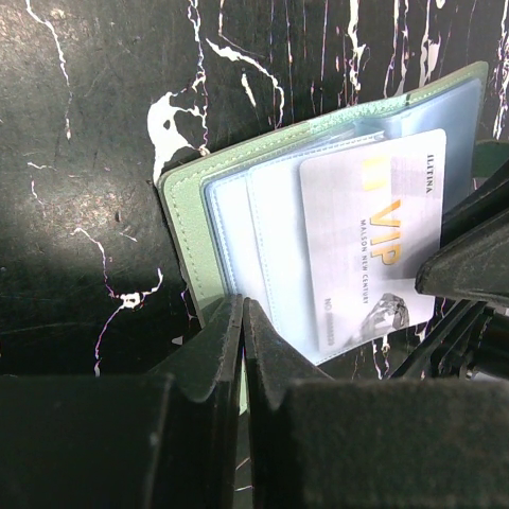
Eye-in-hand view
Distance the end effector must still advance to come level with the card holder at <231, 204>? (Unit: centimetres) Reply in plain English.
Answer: The card holder at <231, 204> lies ahead of the gripper tips, along the gripper axis, by 1.7 centimetres.
